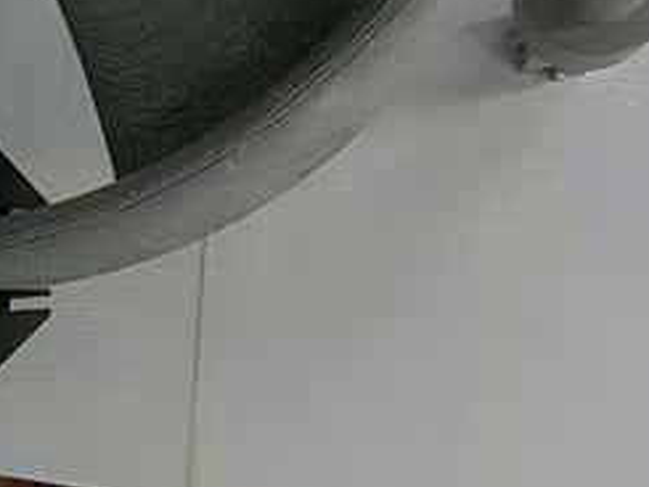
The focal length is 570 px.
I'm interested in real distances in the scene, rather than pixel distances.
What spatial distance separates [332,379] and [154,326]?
116 mm

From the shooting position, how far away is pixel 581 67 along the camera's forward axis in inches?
11.38

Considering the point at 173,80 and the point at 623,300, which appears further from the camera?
the point at 623,300

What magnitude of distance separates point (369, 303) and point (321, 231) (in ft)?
0.17

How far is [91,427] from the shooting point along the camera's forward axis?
0.35 metres

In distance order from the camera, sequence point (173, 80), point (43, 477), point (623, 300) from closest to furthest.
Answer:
point (173, 80), point (623, 300), point (43, 477)

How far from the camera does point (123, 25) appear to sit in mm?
137

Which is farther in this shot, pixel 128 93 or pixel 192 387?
pixel 192 387

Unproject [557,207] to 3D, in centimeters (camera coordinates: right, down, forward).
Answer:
(13.2, -2.0, 33.6)

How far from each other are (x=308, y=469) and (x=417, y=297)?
0.12 m

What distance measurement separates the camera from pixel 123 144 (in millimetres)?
138

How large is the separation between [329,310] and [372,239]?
0.05 meters

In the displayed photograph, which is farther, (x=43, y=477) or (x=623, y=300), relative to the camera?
(x=43, y=477)

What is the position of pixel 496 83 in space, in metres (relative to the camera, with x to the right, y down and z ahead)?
(0.099, -0.093, 0.341)

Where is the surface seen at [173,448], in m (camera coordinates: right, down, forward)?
(-0.095, 0.129, 0.350)

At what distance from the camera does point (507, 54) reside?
0.34 m

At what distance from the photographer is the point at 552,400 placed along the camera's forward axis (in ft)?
1.09

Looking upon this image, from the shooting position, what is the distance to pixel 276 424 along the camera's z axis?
13.60 inches

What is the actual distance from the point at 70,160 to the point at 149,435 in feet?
0.61

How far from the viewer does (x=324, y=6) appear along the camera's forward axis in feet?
0.44

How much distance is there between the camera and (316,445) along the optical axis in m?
0.34

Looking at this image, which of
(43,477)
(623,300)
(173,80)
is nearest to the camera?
(173,80)

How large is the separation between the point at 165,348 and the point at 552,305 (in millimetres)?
232
